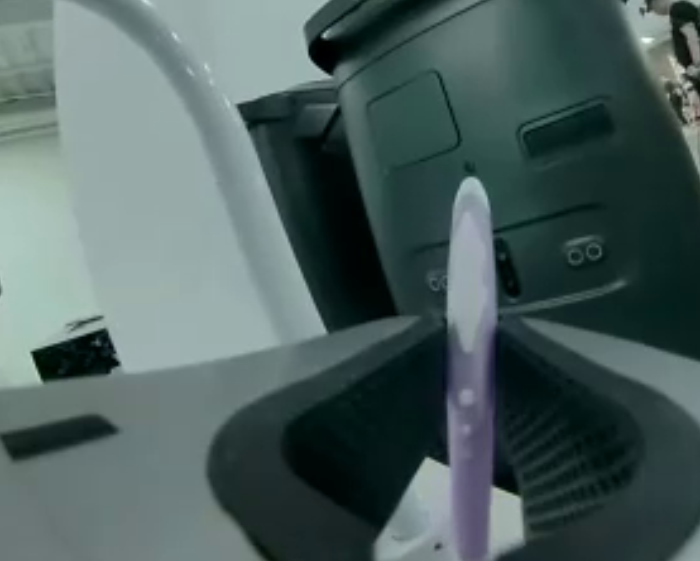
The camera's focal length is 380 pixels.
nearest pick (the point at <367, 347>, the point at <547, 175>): the point at <367, 347>
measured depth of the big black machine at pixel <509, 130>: 432 mm
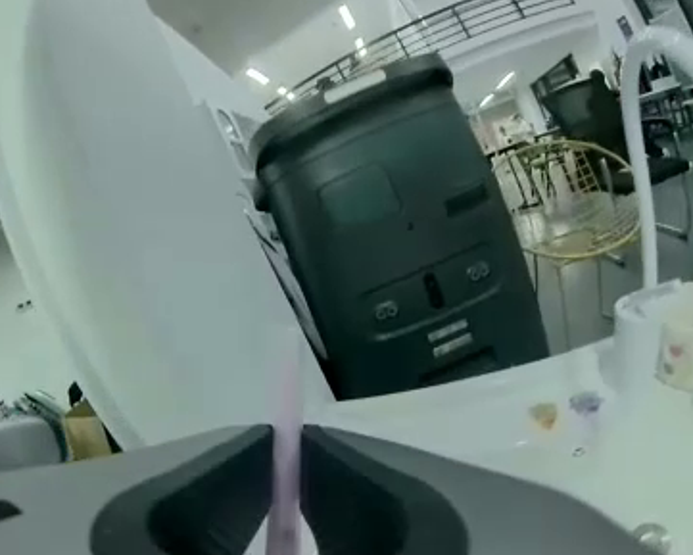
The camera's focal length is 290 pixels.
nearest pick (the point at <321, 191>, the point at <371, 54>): the point at <321, 191>
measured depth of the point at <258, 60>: 4903 mm
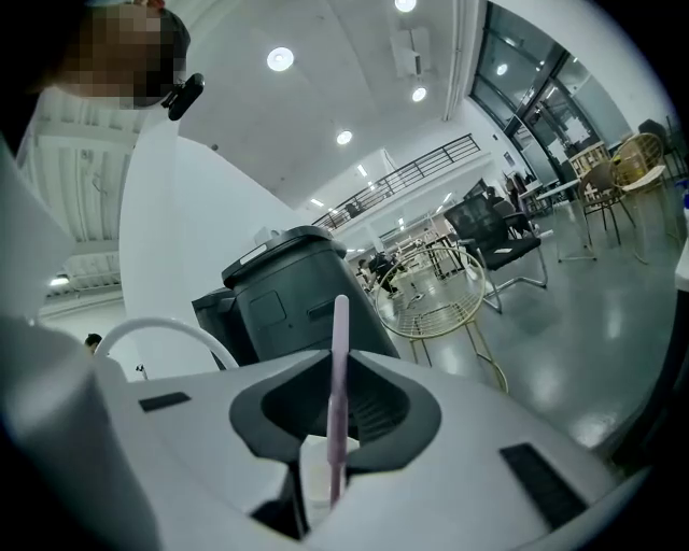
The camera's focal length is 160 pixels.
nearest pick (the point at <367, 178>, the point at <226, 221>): the point at <226, 221>
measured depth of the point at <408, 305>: 2297 mm
